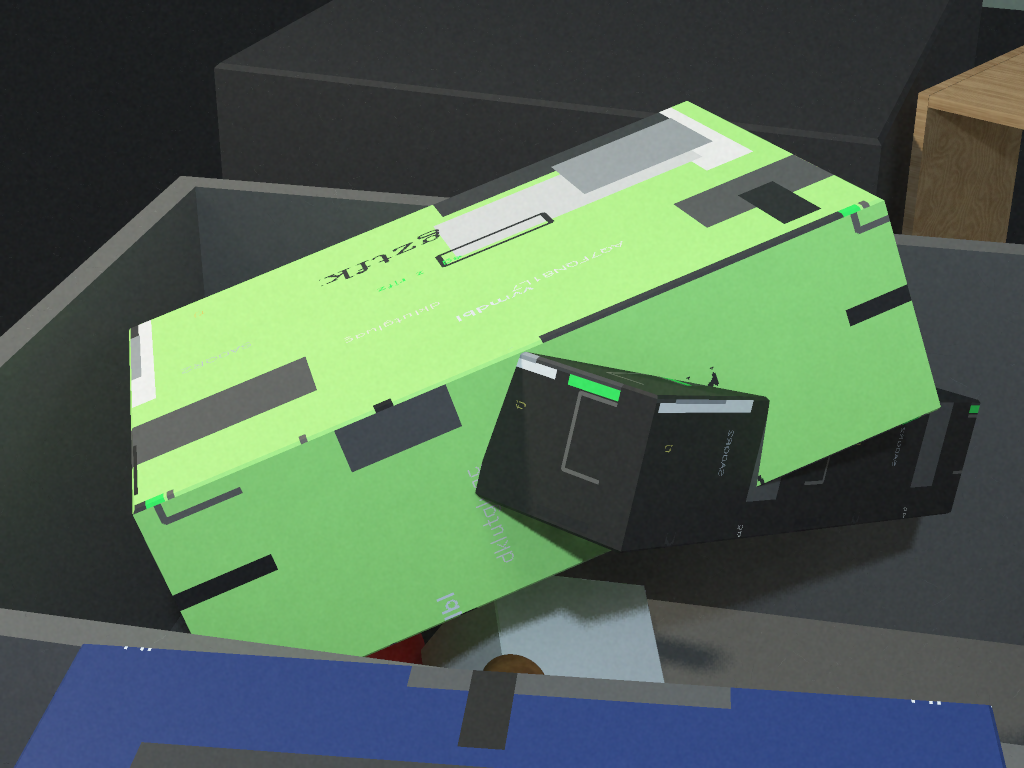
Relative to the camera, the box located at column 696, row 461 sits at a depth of 0.413 metres.
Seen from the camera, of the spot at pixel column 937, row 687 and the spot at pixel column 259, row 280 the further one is the spot at pixel column 937, row 687.
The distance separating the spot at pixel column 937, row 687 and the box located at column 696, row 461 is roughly 0.281 metres.
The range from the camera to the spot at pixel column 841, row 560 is 0.673 metres.
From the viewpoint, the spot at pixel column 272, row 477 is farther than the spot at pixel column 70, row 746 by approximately 0.137 metres.
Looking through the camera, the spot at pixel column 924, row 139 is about 1.337 metres away.
